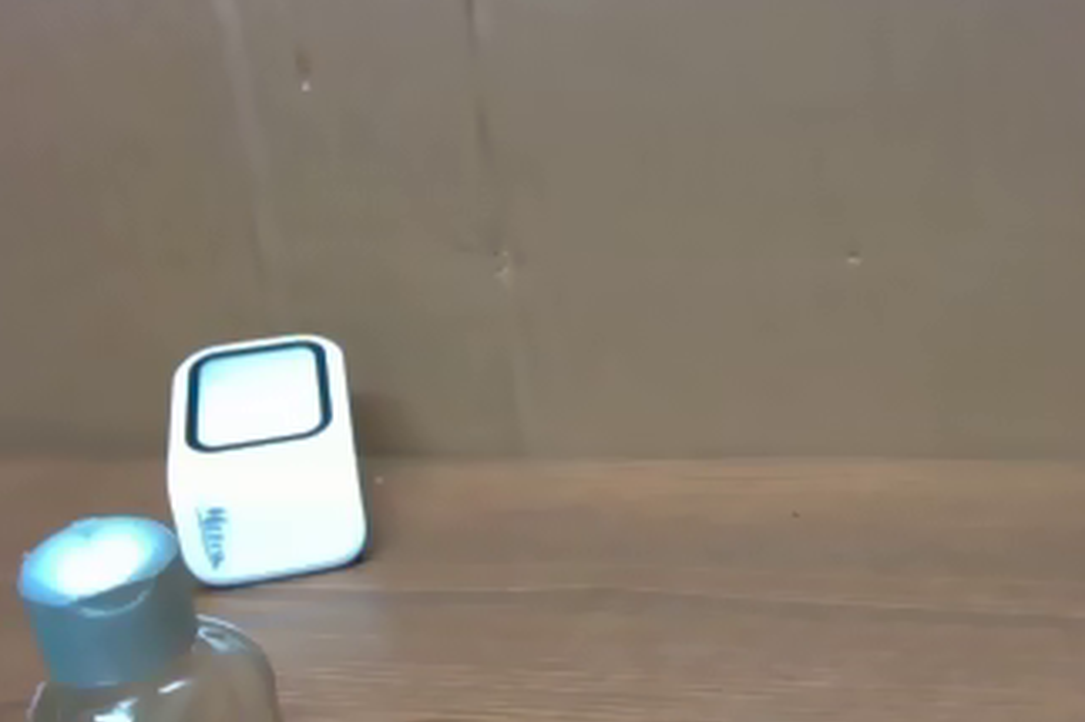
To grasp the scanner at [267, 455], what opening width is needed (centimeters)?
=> Something like 9 centimeters.
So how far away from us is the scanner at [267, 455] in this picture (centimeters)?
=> Its depth is about 53 centimeters.
